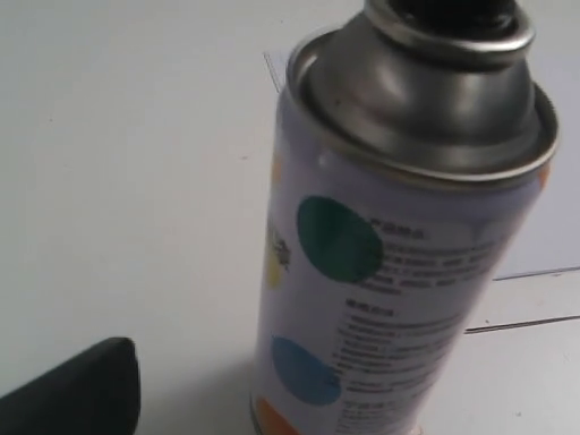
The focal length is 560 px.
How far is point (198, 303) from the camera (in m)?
0.232
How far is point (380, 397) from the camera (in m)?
0.149
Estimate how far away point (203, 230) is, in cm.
26.2
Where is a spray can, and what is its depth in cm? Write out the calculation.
Pixel: (385, 284)
Opposite edges: (268, 228), (506, 247)
Span in pixels = sqrt((506 - 268)^2 + (247 - 228)^2) = 239 px
True span: about 5.4 cm
Distance from the camera = focal length * true span / span in pixels = 560 * 5.4 / 239 = 12.7 cm
